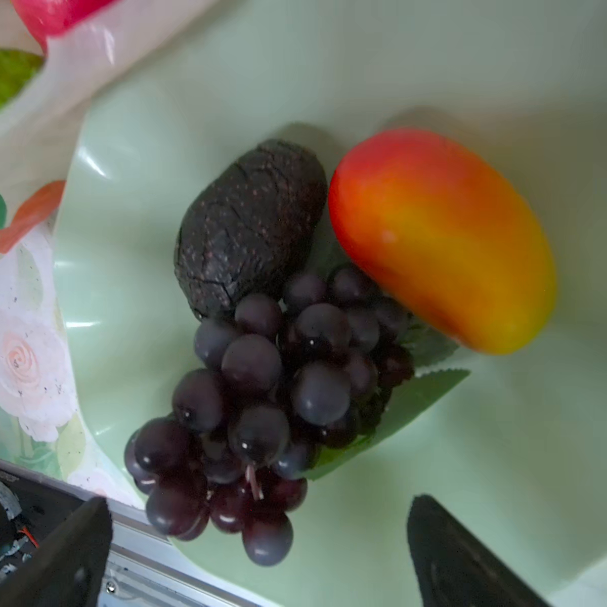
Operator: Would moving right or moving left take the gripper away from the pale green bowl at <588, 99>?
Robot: left
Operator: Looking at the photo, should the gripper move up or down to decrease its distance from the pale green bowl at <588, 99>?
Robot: up
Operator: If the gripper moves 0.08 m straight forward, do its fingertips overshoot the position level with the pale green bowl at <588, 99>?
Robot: yes
